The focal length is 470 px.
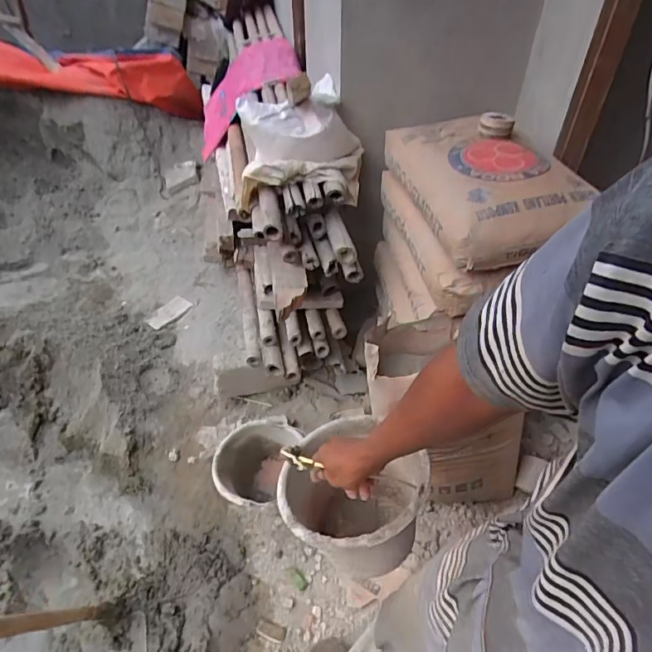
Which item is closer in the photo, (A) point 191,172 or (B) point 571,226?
(B) point 571,226

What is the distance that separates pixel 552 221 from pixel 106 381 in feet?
4.874

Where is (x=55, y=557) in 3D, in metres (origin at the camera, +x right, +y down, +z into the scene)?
(-0.795, 0.680, 1.390)

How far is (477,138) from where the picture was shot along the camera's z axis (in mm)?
1190

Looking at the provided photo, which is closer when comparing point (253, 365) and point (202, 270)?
point (253, 365)

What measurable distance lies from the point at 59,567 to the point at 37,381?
0.648 m

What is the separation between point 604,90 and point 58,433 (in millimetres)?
1988

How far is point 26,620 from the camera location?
2.955 feet

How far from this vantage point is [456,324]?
111.1 centimetres

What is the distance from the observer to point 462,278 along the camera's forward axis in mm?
1053

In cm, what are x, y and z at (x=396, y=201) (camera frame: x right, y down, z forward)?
(19.1, -34.1, 128.8)

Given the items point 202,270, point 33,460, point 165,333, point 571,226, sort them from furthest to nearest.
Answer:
1. point 202,270
2. point 165,333
3. point 33,460
4. point 571,226

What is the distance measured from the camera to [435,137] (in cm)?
123.5

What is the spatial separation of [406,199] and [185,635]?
1268mm

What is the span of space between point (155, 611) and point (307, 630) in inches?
16.53

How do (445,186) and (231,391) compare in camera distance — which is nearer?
(445,186)

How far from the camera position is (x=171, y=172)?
2.648m

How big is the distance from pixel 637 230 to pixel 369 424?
30.10 inches

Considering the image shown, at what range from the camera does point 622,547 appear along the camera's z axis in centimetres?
22.9

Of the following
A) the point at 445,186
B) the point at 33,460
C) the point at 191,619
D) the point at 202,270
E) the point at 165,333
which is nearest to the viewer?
the point at 445,186

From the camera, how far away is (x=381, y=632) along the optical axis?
748mm

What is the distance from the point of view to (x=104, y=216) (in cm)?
254.4

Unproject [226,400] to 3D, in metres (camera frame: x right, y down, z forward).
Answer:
(-0.349, 0.262, 1.664)
